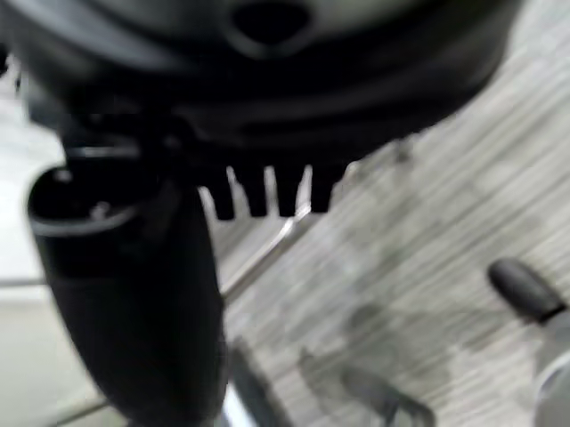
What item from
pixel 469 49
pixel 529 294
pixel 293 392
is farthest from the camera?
pixel 293 392

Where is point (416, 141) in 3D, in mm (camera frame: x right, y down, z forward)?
(322, -197, 656)

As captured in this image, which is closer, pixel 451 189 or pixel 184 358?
pixel 184 358

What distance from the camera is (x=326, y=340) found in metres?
0.743

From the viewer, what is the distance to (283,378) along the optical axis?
30.29 inches

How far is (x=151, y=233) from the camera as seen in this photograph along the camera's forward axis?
5.5 cm

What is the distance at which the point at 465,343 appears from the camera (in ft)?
1.862

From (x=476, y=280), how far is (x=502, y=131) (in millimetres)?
323

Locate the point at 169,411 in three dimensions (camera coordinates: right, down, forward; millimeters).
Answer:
(-30, 49, 69)

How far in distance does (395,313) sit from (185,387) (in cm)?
66.7

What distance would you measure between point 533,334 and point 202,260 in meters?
0.699

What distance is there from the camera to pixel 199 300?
0.068 meters

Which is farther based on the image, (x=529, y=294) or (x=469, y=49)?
(x=529, y=294)

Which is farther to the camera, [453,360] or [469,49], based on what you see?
[453,360]

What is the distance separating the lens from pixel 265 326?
887 mm

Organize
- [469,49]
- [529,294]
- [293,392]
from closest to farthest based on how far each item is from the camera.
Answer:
[469,49], [529,294], [293,392]

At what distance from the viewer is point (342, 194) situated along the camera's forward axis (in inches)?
29.88

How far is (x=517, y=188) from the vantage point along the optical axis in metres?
0.549

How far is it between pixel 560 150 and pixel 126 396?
754 mm

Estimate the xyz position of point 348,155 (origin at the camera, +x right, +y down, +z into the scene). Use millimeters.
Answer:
(18, -19, 74)

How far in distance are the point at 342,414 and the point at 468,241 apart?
530 mm

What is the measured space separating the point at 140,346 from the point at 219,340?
2.4 cm

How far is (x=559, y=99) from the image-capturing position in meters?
0.521
